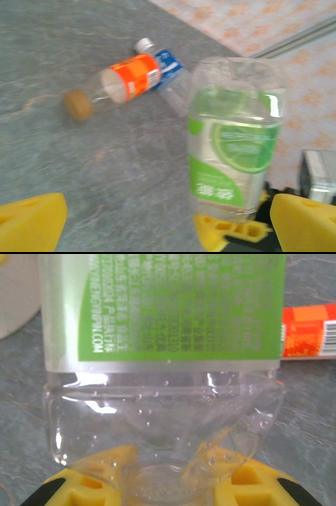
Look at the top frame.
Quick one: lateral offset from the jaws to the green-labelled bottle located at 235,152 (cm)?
4.2 cm right.
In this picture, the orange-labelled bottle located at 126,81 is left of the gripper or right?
For the orange-labelled bottle located at 126,81, it's left.
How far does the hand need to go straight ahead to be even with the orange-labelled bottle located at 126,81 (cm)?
The orange-labelled bottle located at 126,81 is 22.4 cm ahead.
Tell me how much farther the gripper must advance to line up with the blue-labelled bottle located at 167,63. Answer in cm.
Roughly 30.6 cm.
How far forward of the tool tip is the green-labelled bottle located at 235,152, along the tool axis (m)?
Close to 0.039 m.
